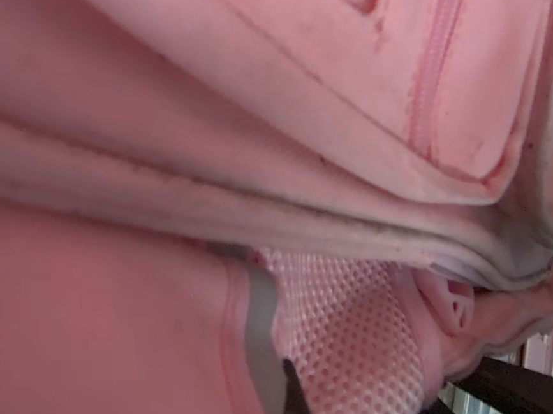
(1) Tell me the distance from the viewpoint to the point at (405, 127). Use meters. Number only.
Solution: 0.082
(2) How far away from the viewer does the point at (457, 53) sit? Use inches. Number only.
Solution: 3.6
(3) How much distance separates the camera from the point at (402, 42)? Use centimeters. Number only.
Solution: 7.8
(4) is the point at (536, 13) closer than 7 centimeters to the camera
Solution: Nope.
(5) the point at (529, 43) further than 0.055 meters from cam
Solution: Yep.
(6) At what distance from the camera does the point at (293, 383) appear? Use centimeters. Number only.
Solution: 8.9
